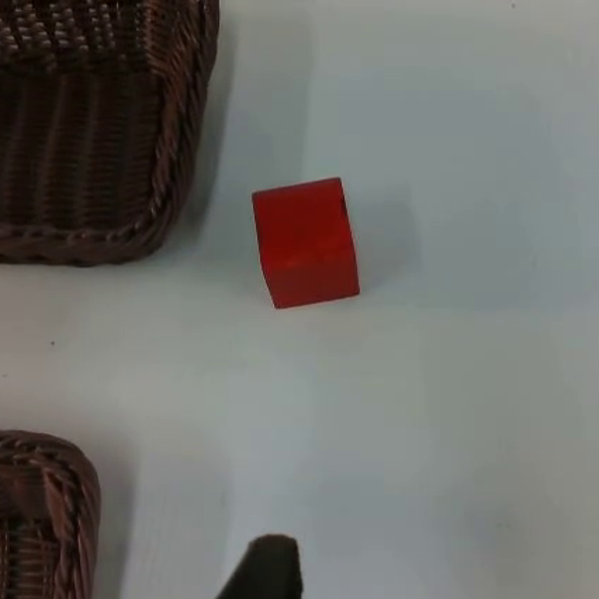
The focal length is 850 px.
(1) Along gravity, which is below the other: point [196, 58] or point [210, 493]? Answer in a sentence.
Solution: Point [210, 493] is lower.
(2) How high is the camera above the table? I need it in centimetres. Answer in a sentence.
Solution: The camera is at 43.2 cm.
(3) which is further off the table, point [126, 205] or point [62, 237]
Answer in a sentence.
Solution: Point [62, 237] is higher.
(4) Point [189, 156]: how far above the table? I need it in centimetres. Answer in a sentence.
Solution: Its height is 6.2 cm.
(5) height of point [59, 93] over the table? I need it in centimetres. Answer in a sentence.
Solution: Its height is 1.6 cm.
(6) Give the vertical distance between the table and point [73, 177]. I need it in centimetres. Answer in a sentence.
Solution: Its height is 1.6 cm.
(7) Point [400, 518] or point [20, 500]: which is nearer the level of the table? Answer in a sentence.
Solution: Point [400, 518] is lower.
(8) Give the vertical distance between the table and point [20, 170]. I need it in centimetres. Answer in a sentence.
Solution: It's 1.6 cm up.
